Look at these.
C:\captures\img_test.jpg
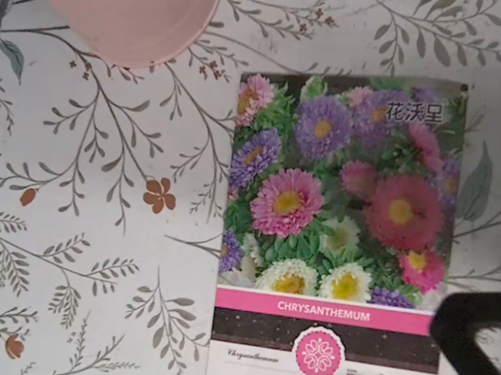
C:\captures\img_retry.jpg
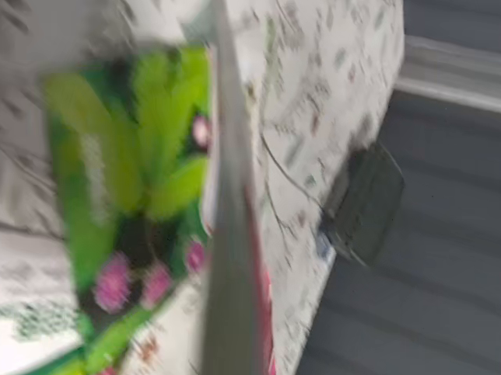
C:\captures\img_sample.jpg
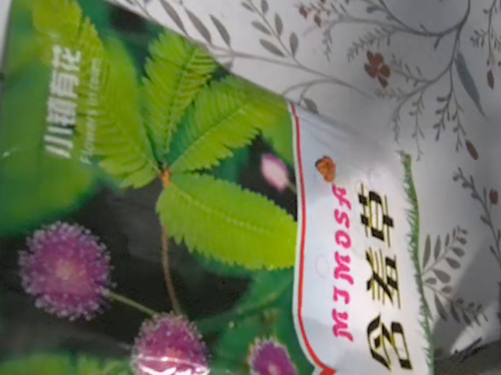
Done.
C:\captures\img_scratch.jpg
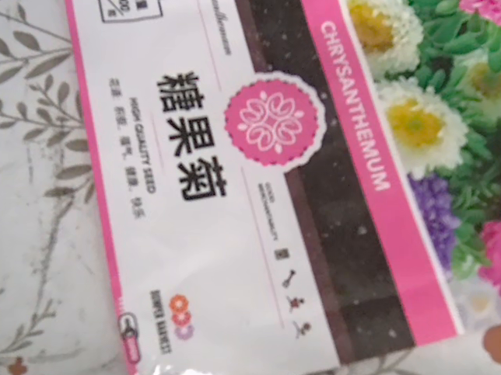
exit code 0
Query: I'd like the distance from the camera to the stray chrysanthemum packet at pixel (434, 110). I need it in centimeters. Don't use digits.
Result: Twelve centimetres.
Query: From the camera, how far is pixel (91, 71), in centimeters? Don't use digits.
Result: Thirteen centimetres.
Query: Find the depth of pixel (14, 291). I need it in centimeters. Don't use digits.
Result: Eleven centimetres.
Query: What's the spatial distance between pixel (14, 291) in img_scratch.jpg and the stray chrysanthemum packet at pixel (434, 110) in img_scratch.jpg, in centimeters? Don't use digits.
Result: Ten centimetres.
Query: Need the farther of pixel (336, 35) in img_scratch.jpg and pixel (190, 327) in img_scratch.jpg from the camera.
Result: Pixel (336, 35) in img_scratch.jpg.
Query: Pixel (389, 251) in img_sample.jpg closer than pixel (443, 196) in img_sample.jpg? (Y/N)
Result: Y.
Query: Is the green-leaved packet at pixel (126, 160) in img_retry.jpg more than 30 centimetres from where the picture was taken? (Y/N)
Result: N.
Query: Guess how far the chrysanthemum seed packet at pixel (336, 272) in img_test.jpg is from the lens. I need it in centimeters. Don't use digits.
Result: Twenty-six centimetres.
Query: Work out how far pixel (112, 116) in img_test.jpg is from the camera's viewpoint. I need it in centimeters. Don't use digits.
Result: Thirty centimetres.
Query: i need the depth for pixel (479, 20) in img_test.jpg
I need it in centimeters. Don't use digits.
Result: Twenty-seven centimetres.
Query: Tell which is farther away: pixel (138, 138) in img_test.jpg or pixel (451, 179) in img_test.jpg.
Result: Pixel (138, 138) in img_test.jpg.
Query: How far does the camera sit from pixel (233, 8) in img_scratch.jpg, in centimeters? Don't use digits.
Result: Thirteen centimetres.
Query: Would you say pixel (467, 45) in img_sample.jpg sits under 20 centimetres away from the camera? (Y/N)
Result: N.
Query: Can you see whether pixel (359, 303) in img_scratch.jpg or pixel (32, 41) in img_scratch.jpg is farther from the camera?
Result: Pixel (32, 41) in img_scratch.jpg.
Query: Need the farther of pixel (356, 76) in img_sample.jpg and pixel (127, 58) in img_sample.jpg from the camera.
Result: Pixel (356, 76) in img_sample.jpg.
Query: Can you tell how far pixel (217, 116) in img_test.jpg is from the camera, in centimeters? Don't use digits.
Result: Twenty-nine centimetres.
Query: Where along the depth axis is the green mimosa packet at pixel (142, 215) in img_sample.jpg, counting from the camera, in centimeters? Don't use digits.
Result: Twelve centimetres.
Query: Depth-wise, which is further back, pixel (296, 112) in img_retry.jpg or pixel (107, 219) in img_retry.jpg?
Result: Pixel (296, 112) in img_retry.jpg.
